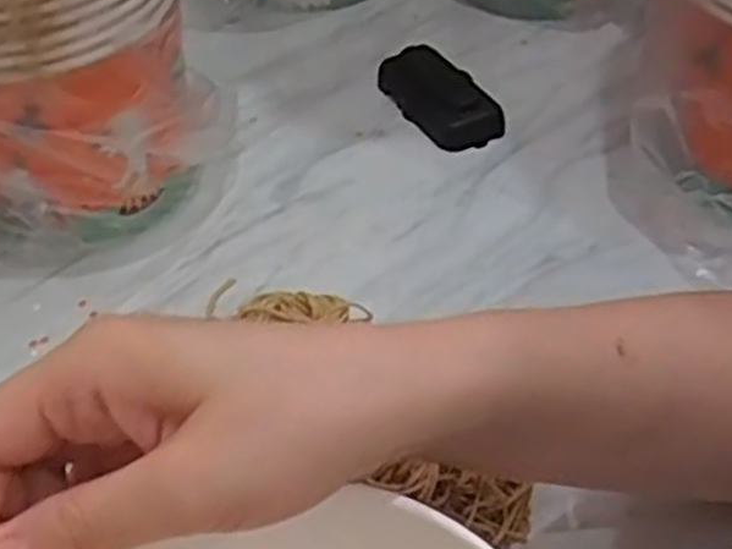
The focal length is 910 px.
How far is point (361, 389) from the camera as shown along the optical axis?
9.49 inches

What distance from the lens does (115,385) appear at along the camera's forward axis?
23.5 cm

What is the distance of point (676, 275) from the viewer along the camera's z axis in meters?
0.524

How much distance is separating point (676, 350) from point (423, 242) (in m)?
0.257

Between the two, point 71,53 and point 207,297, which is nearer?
point 71,53

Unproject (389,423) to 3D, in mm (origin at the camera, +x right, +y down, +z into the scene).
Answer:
(6, 41, 249)

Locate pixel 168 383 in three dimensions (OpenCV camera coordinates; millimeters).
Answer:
(-51, 28, 234)

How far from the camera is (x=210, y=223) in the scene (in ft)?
1.880

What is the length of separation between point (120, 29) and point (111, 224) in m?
0.141

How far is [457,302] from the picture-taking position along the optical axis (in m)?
0.538

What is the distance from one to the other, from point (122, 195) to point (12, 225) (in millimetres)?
65

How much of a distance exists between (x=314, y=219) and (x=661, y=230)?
213 millimetres

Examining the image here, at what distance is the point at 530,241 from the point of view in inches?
21.65

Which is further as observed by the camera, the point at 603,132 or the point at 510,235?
the point at 603,132

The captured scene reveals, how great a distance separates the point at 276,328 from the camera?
0.256 metres

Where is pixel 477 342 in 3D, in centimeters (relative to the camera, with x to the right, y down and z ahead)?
(3.4, 2.1, 27.6)

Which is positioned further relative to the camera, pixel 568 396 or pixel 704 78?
pixel 704 78

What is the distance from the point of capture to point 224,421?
0.231m

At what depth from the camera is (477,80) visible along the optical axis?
25.75 inches

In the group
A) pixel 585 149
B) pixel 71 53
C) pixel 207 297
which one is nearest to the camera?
pixel 71 53

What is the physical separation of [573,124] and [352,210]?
174 mm

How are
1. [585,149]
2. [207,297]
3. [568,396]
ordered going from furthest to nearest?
[585,149] → [207,297] → [568,396]

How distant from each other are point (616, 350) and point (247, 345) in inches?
5.15
